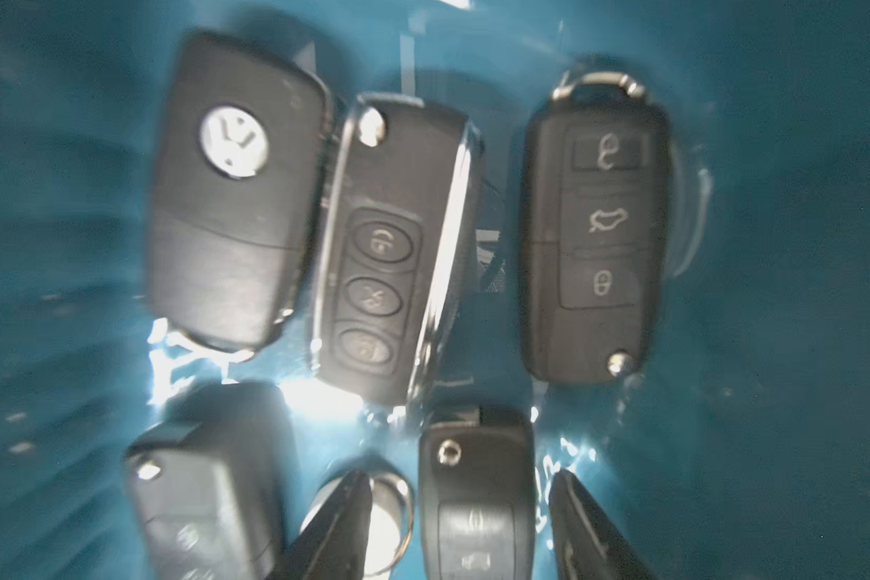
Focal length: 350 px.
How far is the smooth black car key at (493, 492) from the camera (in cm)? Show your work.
Real size ≈ 3.4 cm
Edge pixels: (419, 492), (535, 492)
Size in the image = 535 - 419 = 116 px
Depth = focal length × real size / size in the image = 350 × 3.4 / 116 = 10.3 cm
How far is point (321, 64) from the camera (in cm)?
8.6
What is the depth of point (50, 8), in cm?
6.1
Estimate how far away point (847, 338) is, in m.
0.063
